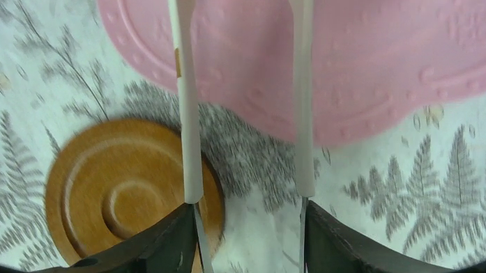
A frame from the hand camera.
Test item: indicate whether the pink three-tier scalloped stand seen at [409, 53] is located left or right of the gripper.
right
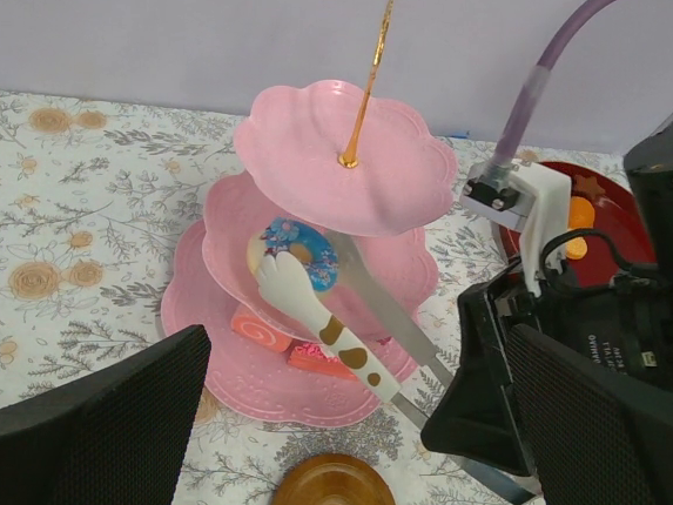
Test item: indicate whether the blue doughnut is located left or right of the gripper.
left
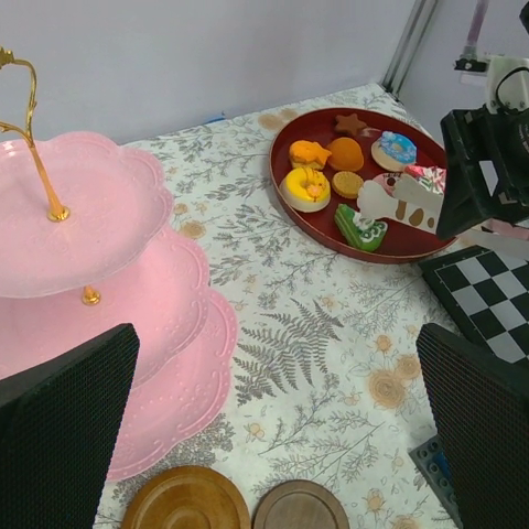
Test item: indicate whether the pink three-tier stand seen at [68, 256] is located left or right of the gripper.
left
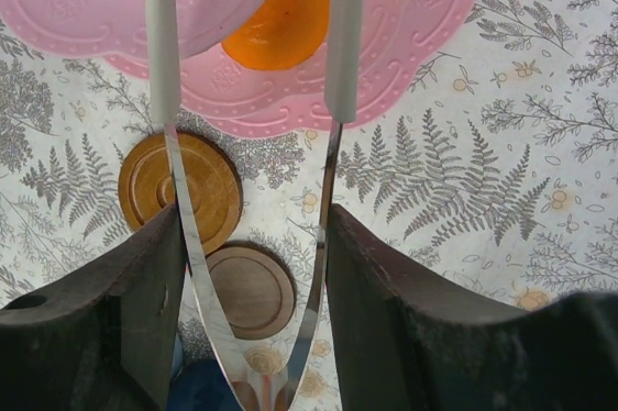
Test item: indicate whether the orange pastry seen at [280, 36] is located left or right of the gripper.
right
